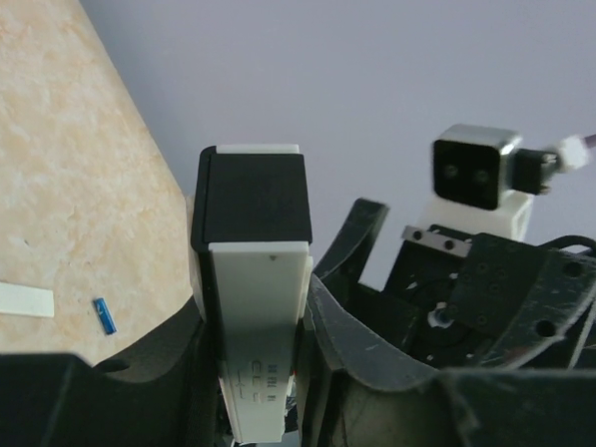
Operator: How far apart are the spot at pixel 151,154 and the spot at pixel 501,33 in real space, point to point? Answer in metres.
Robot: Looks like 0.597 metres.
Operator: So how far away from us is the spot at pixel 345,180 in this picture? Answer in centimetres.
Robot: The camera is 80.4 centimetres from the spot at pixel 345,180.
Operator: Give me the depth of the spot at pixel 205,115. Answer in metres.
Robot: Roughly 0.785 metres.
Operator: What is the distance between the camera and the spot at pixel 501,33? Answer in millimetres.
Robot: Looks like 699 millimetres.
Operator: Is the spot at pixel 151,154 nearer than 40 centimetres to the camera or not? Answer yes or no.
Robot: no
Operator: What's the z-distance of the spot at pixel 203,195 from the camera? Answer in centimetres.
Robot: 8.6 centimetres.
